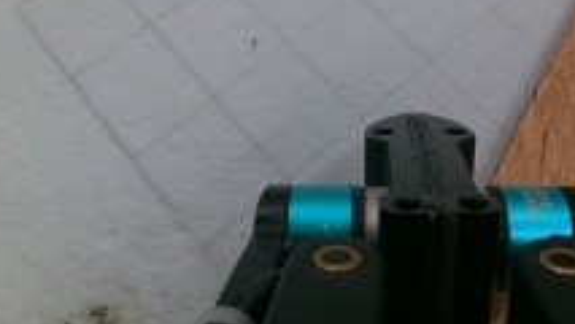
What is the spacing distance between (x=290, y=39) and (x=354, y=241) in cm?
6.9

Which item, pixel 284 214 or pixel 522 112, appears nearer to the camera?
pixel 284 214

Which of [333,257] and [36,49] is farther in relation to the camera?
[36,49]

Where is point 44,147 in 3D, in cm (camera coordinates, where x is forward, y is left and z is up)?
(12.5, 4.9, 0.3)

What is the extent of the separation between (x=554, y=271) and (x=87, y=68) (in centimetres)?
10.4

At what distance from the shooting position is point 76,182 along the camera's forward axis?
0.12 meters

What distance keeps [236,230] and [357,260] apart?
5.2 cm

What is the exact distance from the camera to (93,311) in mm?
113

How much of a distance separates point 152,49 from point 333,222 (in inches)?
2.84

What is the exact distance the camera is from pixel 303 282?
6.3 cm

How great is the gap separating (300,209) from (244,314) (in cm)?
1.7

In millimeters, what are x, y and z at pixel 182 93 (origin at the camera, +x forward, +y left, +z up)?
(126, 22, 15)

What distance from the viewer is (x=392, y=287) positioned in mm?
73

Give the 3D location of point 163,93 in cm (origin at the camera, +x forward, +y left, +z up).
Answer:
(12.6, 2.6, 1.5)

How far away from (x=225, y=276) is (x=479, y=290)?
0.177 feet

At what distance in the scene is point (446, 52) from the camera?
123 mm

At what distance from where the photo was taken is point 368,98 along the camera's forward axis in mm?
121

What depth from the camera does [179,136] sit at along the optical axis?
12.3cm

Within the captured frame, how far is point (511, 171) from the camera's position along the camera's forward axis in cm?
10.9

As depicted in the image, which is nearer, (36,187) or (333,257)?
(333,257)

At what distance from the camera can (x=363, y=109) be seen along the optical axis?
120mm
